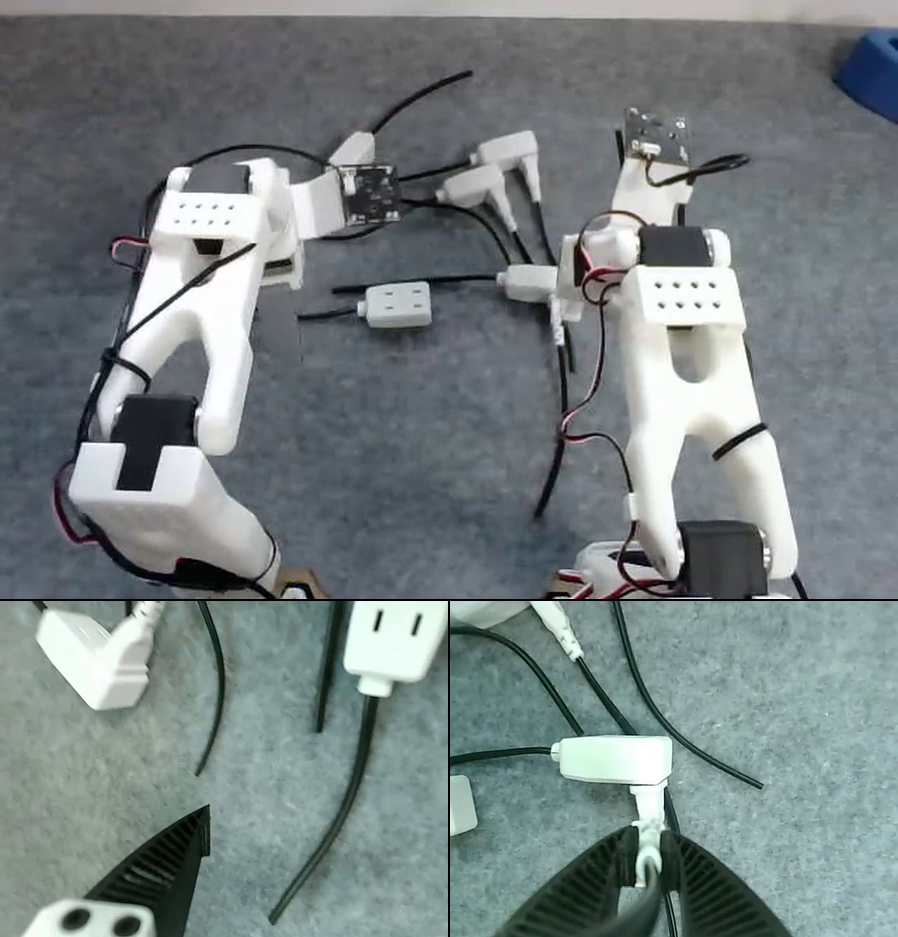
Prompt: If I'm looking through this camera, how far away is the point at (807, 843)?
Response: 19.2 centimeters

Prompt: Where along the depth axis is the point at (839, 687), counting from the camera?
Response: 18.7 centimeters

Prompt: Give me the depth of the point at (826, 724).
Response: 18.8 centimeters

